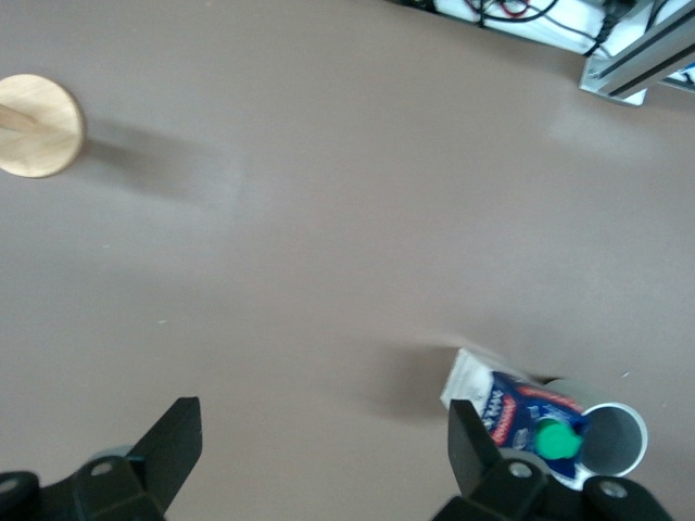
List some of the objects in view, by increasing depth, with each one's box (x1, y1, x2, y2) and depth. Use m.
- white cup: [545, 379, 648, 476], 0.473 m
- wooden paper towel holder: [0, 74, 85, 178], 0.513 m

